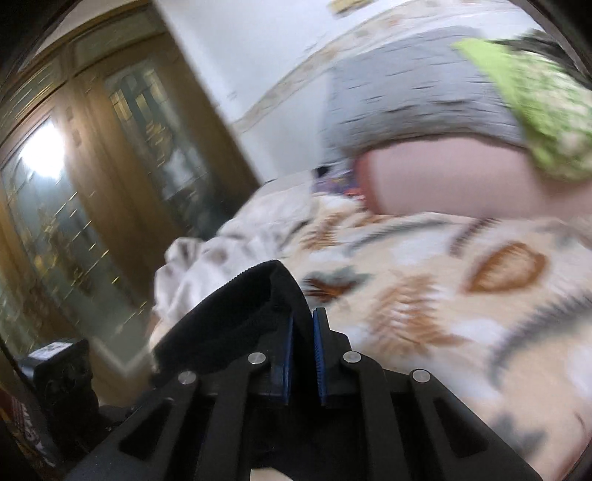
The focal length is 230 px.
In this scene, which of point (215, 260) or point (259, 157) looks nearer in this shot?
point (215, 260)

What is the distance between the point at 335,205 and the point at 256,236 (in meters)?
0.253

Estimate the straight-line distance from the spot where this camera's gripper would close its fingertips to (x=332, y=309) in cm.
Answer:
25.3

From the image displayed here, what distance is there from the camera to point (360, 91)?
18.91 inches

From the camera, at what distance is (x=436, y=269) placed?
1.061ft

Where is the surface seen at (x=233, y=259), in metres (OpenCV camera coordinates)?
(-0.175, 0.010, 0.565)

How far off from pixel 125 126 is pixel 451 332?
1569 millimetres

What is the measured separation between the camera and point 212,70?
1.045 meters

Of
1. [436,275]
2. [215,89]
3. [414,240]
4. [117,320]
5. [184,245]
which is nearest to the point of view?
[436,275]

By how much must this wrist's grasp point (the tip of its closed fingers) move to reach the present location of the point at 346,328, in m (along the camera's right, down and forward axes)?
(0.065, 0.073, 0.196)

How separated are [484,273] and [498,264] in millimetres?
33

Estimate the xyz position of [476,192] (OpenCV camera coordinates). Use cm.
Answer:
(37.5, -13.4, 37.1)

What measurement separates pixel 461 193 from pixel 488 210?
7.5 cm

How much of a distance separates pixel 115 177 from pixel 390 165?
4.213 ft

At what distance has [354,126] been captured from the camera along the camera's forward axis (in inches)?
20.55

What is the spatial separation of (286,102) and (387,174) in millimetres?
742

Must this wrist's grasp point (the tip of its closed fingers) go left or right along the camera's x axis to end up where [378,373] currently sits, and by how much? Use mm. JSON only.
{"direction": "right", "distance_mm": 25}

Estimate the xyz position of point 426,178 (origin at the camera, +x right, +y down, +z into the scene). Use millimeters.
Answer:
(292, -179, 458)

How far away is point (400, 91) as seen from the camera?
38.6 cm

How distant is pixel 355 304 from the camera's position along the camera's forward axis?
357 millimetres

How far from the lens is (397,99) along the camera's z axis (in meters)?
0.396

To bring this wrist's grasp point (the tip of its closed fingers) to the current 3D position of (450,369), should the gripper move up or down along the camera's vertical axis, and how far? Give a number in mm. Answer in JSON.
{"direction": "down", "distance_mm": 90}

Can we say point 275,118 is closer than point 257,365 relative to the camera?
No

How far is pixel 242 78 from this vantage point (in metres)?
0.978

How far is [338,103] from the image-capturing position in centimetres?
54.7

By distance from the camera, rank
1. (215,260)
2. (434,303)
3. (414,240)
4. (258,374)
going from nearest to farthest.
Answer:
1. (258,374)
2. (434,303)
3. (414,240)
4. (215,260)
